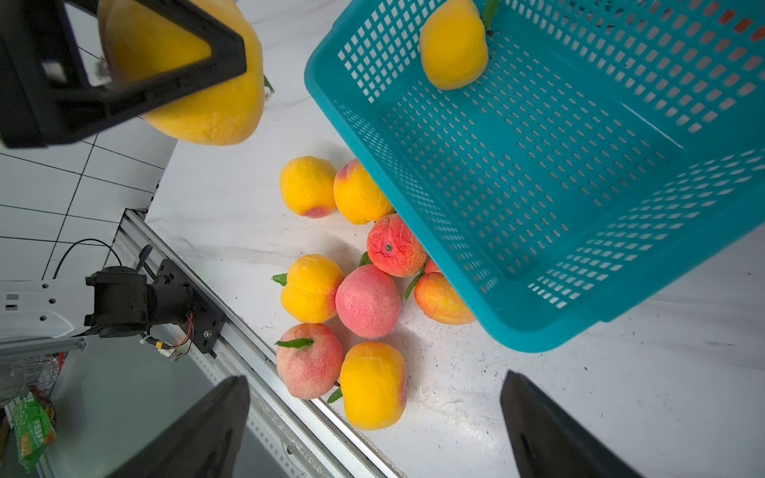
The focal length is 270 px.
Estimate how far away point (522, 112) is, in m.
0.306
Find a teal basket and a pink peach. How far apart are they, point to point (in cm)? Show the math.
Teal basket: at (569, 178), depth ~ 28.0 cm
Pink peach: at (367, 301), depth ~ 28.0 cm
Gap across the image ~ 24.3 cm
Depth gap = 28.0 - 28.0 = 0.0 cm
Distance = sqrt(gap across the image**2 + depth gap**2) = sqrt(24.3**2 + 0.0**2) = 24.3 cm
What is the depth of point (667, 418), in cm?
22.8
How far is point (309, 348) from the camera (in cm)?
30.4
